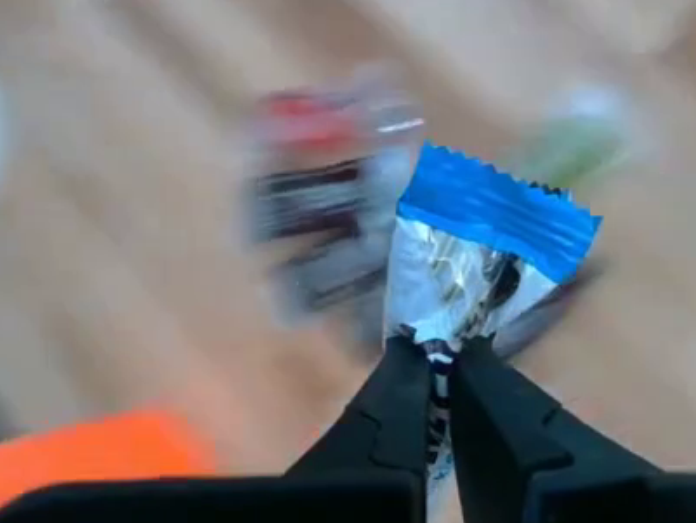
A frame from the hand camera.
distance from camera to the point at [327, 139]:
9.6 inches
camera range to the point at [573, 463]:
2.3 inches
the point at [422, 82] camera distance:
8.6 inches
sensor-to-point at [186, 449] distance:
12.7 inches
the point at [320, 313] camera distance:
10.3 inches
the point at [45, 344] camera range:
15.1 inches
